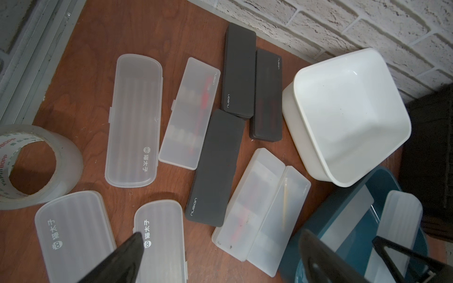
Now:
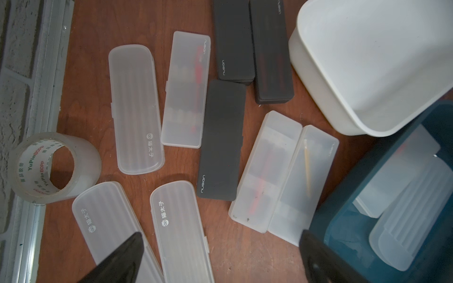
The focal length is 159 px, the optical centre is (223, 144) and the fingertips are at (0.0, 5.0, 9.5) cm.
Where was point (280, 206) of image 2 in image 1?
[260, 236]
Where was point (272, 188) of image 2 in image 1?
[255, 218]
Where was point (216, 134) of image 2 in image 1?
[214, 159]
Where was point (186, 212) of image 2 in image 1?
[170, 234]
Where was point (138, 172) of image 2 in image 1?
[125, 186]
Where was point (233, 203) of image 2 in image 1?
[218, 229]
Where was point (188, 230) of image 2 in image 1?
[169, 254]
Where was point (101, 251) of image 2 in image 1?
[61, 274]
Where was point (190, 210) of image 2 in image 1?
[175, 232]
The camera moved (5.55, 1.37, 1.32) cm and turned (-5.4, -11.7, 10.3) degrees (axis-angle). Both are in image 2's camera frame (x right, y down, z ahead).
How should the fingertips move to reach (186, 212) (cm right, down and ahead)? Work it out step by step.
In image 1: (170, 234)
Lens distortion: small
Corrected for the turn = (170, 234) rotated by (5.4, 11.7, -10.3) degrees = (220, 217)
Disparity in x = 220 − 186 = 34 px
Pixels from centre = 220 − 223 = -3 px
Depth = (focal length × move right − pixels from centre × move ahead) / disparity = (159 × 5.55 − (-3) × 1.32) / 34 = (882.45 − (-3.96)) / 34 = 886.41 / 34 = 26.1 cm
Right of the camera ≈ -6.1 cm
Down from the camera ≈ 10.6 cm
From the fingertips = (right, down, depth) − fingertips = (-6.1, 10.6, 26.1) − (0.0, 5.0, 9.5) = (-6.1, 5.6, 16.6) cm
Between the fingers? no
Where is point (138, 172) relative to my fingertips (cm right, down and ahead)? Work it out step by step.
In image 1: (125, 186)
Lens distortion: small
Corrected for the turn = (125, 186) rotated by (5.4, 11.7, -10.3) degrees = (173, 180)
Disparity in x = 173 − 138 = 35 px
Pixels from centre = 173 − 223 = -50 px
Depth = (focal length × move right − pixels from centre × move ahead) / disparity = (159 × 5.55 − (-50) × 1.32) / 35 = (882.45 − (-66)) / 35 = 948.45 / 35 = 27.1 cm
Right of the camera ≈ -14.5 cm
Down from the camera ≈ 4.6 cm
From the fingertips = (right, down, depth) − fingertips = (-14.5, 4.6, 27.1) − (0.0, 5.0, 9.5) = (-14.5, -0.4, 17.6) cm
Between the fingers? no
